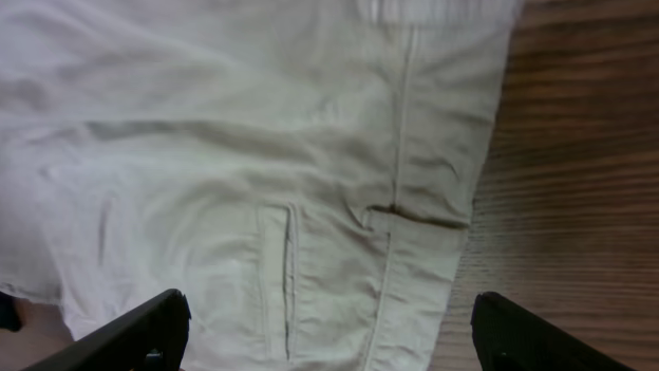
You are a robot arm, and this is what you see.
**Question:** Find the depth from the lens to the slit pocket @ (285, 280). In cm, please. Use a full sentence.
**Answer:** From the viewpoint of this photo, the slit pocket @ (285, 280) is 22.5 centimetres away.

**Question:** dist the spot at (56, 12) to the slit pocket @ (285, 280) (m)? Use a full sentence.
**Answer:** The actual distance between the spot at (56, 12) and the slit pocket @ (285, 280) is close to 0.223 metres.

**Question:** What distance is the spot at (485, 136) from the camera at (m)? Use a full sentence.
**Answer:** From where the picture was taken, the spot at (485, 136) is about 0.156 metres away.

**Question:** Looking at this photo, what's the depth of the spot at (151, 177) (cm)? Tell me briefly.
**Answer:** The spot at (151, 177) sits 24.1 centimetres from the camera.

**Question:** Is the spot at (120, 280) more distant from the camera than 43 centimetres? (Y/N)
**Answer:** N.

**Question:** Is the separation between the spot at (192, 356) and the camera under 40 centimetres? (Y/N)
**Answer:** Y.

